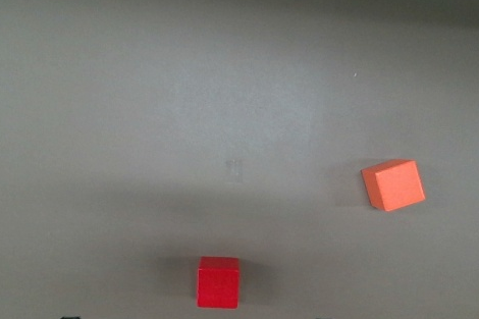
estimated depth of the red block at (x=217, y=288)	46.8 cm
the red block at (x=217, y=288) grasp width	4.8 cm
